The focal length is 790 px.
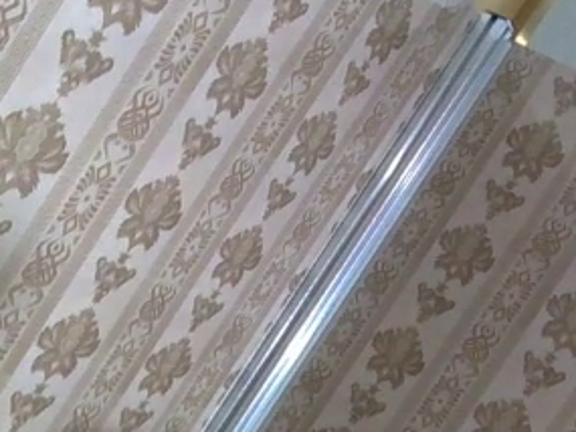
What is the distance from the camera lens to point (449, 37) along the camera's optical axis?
2.878 ft

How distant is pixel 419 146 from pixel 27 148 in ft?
1.530

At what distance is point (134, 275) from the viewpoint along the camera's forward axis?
0.695m

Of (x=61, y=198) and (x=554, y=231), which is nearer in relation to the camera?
(x=61, y=198)

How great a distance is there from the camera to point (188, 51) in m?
0.623

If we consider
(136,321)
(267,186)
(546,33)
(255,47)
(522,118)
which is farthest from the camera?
(546,33)

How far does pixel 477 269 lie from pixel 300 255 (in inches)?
7.68

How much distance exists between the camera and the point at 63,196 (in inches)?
23.68

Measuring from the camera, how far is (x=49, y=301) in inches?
25.14

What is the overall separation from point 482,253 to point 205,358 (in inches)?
12.53

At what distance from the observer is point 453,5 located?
85.3 centimetres

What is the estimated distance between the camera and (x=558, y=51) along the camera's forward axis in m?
2.484

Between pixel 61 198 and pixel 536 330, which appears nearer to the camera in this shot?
pixel 61 198

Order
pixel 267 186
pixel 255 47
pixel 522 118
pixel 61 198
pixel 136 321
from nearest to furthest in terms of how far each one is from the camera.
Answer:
1. pixel 61 198
2. pixel 255 47
3. pixel 136 321
4. pixel 267 186
5. pixel 522 118

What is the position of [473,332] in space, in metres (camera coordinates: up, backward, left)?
(-0.124, -0.824, -0.199)

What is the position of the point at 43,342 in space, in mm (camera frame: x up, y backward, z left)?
(-105, -654, 201)

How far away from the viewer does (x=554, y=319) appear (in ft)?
2.586

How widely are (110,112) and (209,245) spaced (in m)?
0.194

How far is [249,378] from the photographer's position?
89.6cm

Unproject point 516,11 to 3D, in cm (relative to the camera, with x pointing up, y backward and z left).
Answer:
(62.6, -244.9, -70.2)

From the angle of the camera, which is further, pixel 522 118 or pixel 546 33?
pixel 546 33

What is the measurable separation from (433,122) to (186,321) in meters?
0.353

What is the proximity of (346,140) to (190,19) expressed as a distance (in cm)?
26.6
